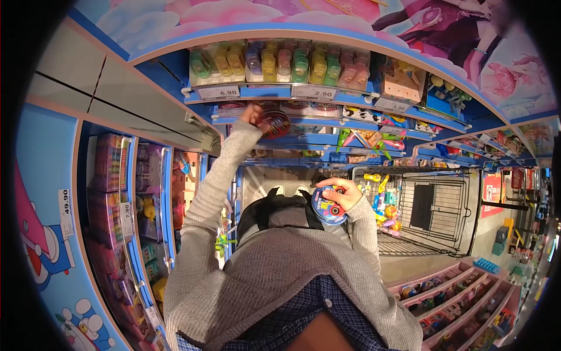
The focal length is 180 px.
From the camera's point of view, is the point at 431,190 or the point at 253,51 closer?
the point at 253,51

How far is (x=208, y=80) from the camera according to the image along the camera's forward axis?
342mm

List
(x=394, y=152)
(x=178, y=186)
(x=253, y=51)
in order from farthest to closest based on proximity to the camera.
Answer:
(x=394, y=152) → (x=178, y=186) → (x=253, y=51)

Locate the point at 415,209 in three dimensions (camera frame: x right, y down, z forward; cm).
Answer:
(77.5, 20.3, 91.4)

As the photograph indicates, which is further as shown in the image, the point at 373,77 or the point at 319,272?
the point at 373,77

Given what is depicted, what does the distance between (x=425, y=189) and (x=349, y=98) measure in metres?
0.884

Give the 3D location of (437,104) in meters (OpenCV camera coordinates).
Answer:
(0.396, -0.196, 0.337)

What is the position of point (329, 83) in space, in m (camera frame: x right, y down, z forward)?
(0.080, -0.196, 0.336)

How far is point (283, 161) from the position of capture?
3.403 feet

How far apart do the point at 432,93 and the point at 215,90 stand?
1.748 ft

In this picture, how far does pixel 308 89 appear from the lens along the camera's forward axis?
0.329m

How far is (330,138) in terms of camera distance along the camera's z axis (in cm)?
78.1

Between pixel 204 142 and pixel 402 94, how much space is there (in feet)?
5.066

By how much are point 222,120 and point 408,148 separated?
0.870m

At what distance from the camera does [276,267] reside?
0.703 ft

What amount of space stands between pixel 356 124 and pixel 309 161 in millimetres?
509

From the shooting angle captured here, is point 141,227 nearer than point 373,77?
No

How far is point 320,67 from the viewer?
0.292 metres

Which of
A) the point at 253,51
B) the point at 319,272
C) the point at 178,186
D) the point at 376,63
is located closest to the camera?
the point at 319,272

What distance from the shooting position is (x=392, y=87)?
32.4 cm

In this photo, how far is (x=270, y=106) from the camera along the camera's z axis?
511 millimetres

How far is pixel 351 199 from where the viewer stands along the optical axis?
0.381m

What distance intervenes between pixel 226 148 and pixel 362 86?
1.059 ft
